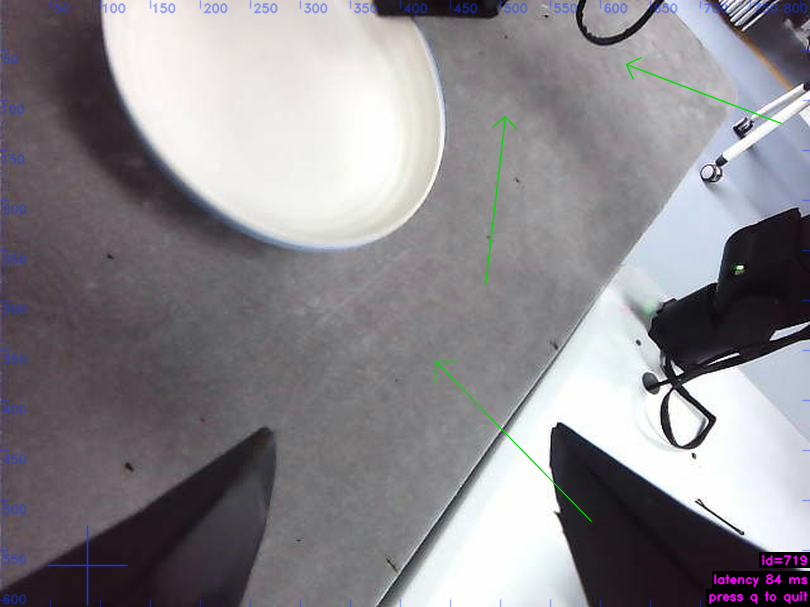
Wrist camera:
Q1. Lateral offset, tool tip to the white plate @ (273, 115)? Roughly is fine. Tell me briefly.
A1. 0.10 m to the left to line up with the white plate @ (273, 115).

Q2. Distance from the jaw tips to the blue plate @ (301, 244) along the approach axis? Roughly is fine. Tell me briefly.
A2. About 0.25 m along the axis.

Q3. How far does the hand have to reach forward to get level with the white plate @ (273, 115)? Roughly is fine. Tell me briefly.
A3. Something like 0.33 m.

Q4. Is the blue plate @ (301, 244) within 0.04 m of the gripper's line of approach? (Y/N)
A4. N

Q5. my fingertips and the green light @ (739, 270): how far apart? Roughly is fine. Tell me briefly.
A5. Distance is 0.44 m.

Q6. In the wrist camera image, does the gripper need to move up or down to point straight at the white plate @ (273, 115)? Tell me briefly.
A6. I'd say up.

